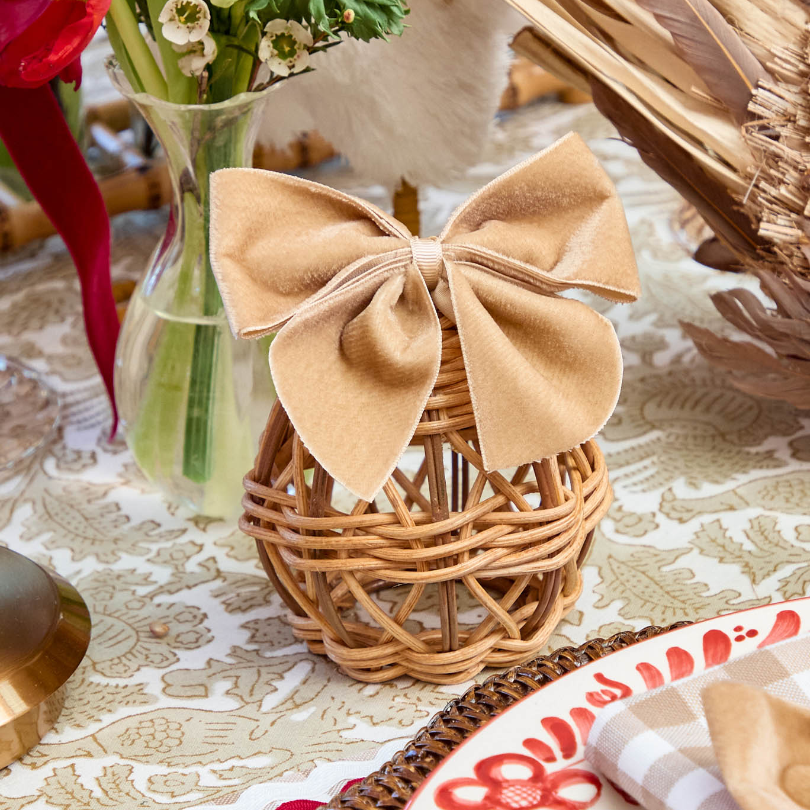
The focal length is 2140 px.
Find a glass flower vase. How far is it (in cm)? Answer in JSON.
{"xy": [189, 327], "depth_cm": 76.1}
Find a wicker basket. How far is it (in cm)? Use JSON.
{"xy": [425, 546], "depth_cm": 65.6}
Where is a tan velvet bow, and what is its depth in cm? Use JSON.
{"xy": [401, 292], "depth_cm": 65.5}
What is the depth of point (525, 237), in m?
0.671
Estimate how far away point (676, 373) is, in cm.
86.4
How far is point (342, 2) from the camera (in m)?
0.683
